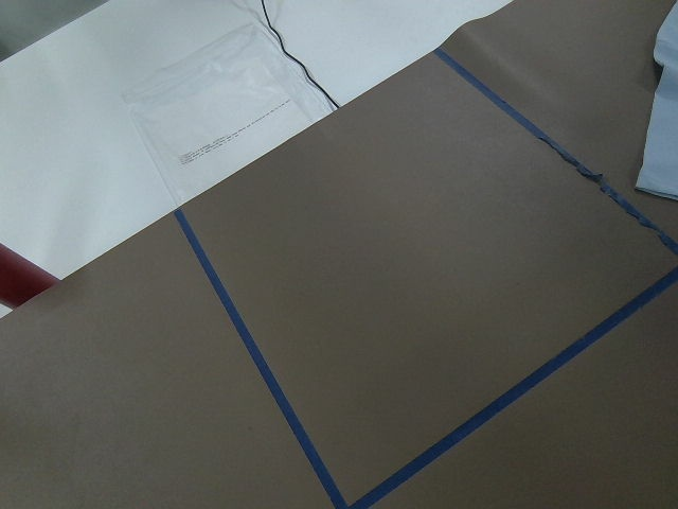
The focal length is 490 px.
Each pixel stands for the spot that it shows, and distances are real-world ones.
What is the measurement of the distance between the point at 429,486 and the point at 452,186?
312mm

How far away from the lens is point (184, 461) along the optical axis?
47.2cm

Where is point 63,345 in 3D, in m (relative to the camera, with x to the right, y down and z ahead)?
(-0.311, 0.099, 0.553)

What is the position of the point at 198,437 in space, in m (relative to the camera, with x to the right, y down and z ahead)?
(-0.137, 0.175, 0.480)

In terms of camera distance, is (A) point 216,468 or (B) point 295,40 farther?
(B) point 295,40

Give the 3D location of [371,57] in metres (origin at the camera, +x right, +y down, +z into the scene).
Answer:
(0.053, -0.334, 0.824)

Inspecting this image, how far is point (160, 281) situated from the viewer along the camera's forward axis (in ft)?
1.868

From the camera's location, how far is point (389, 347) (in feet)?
1.598

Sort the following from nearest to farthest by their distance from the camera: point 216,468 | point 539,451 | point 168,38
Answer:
1. point 539,451
2. point 216,468
3. point 168,38

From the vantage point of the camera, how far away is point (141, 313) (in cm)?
55.5

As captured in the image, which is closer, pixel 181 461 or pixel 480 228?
pixel 181 461

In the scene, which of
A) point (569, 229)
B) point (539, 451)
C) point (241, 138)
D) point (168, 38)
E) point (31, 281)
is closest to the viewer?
point (539, 451)

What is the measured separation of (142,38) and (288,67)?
0.329 m

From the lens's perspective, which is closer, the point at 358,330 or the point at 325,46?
the point at 358,330

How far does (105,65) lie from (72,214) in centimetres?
33.7

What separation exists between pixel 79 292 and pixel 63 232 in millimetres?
241

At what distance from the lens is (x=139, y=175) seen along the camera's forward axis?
0.795m

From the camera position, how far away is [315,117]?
0.784 metres

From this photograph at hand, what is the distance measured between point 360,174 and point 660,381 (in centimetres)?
36.5

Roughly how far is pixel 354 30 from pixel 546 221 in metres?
0.532

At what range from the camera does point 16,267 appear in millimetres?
601

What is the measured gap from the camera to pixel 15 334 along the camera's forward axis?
571 millimetres

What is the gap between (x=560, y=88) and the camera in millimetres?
592
